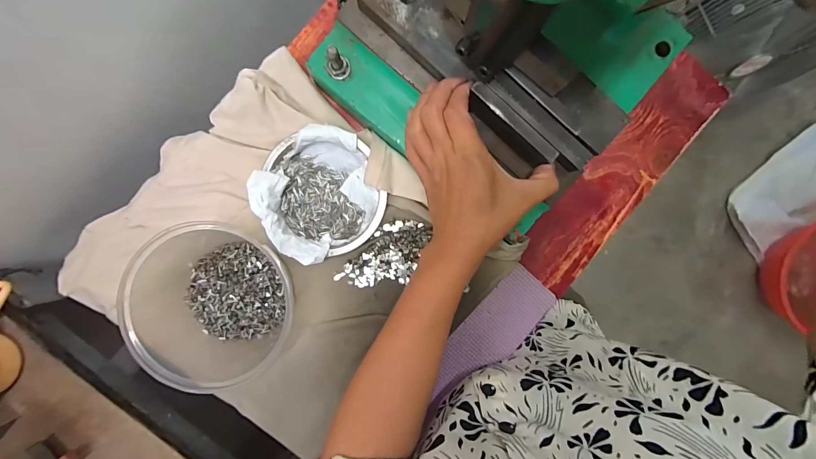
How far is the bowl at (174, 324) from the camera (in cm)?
33.4
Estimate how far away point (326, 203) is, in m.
0.339
